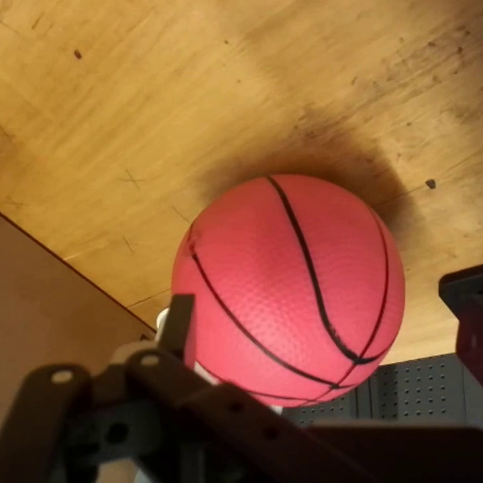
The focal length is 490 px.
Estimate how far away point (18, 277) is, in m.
0.37
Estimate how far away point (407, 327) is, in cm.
34.8
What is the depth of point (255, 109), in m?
0.25
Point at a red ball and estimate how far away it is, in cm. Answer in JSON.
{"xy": [289, 269], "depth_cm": 20.3}
